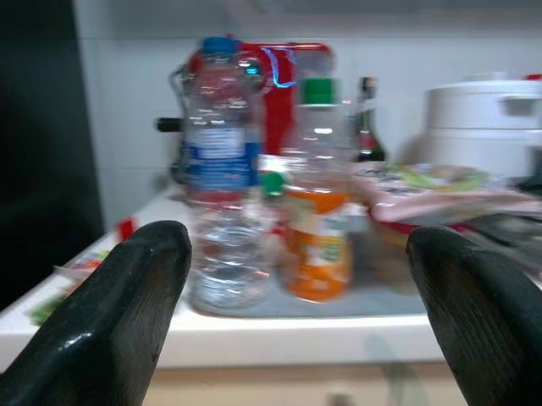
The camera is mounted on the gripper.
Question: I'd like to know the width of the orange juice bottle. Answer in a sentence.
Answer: To fit around the orange juice bottle, the fingers should spread 4.9 cm.

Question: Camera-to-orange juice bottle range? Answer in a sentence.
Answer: The orange juice bottle has a depth from the camera of 28.0 cm.

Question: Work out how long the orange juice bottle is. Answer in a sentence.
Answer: In the real world, the longest dimension of the orange juice bottle is about 17.7 cm.

